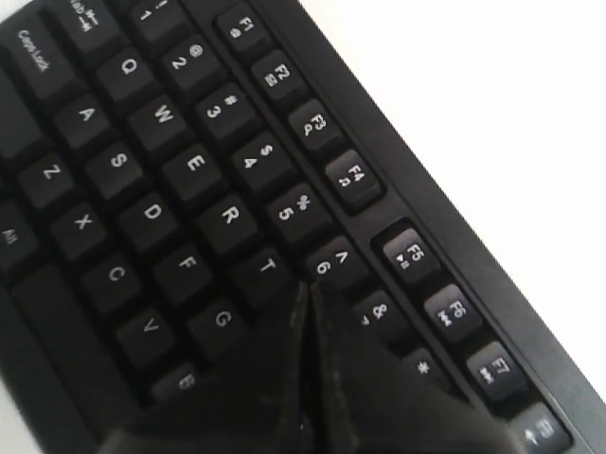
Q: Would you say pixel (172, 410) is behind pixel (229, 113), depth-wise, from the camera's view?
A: no
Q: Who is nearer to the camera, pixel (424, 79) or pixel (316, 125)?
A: Pixel (316, 125) is closest.
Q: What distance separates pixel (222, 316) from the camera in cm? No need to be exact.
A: It's roughly 14 centimeters from the lens.
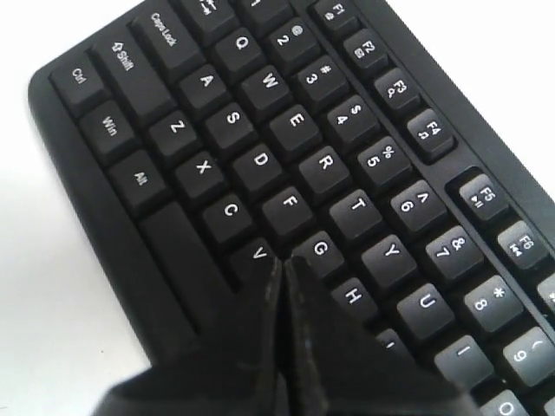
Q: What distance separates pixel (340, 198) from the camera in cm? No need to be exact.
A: It's roughly 15 centimeters from the lens.
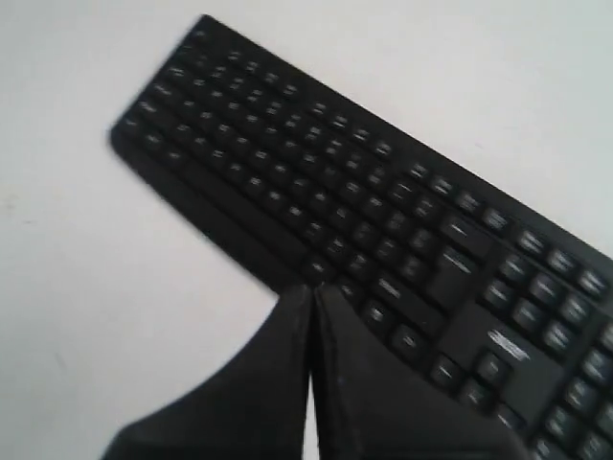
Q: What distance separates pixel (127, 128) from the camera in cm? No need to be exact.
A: It's roughly 38 centimeters from the lens.
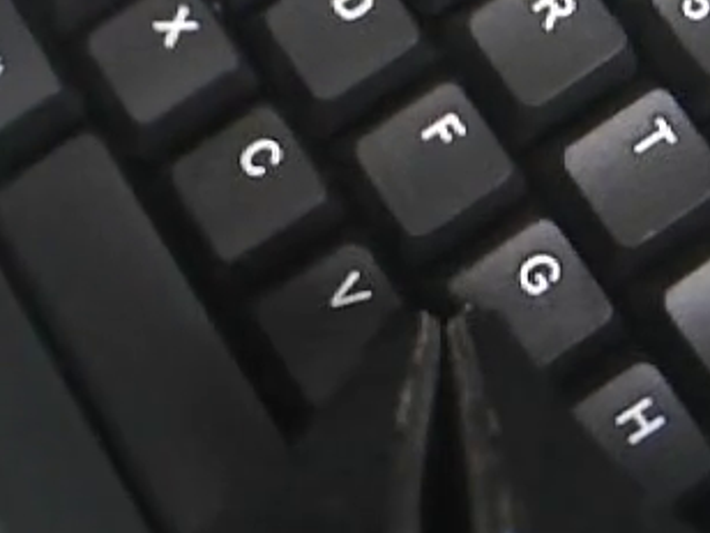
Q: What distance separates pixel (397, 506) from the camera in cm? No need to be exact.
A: It's roughly 8 centimeters from the lens.
